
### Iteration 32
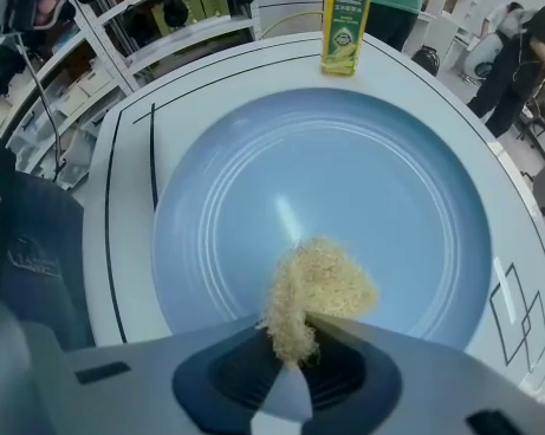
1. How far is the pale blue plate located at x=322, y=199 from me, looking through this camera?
about 0.140 meters

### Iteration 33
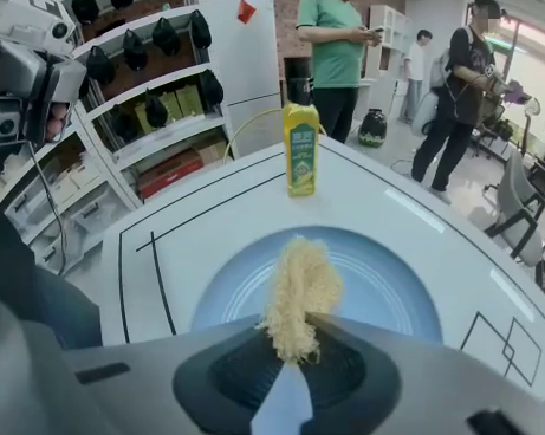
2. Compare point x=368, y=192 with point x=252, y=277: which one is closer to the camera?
point x=252, y=277
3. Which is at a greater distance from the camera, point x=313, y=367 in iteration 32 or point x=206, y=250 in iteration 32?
point x=206, y=250 in iteration 32
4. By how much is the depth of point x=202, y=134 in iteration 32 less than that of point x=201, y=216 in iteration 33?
0.173 meters
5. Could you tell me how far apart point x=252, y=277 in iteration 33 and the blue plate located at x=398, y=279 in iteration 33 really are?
about 0.175 meters
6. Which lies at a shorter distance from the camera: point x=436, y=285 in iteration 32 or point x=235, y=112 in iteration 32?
point x=436, y=285 in iteration 32
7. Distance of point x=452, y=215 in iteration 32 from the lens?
about 0.107 meters
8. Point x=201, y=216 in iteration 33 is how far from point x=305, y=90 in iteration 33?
about 0.259 meters
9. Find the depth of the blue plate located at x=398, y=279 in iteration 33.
about 0.167 meters
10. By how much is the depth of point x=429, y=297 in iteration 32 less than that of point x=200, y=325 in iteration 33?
0.070 meters
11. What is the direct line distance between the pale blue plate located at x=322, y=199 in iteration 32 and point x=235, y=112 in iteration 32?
about 0.109 meters
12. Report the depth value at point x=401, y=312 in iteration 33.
about 0.150 meters
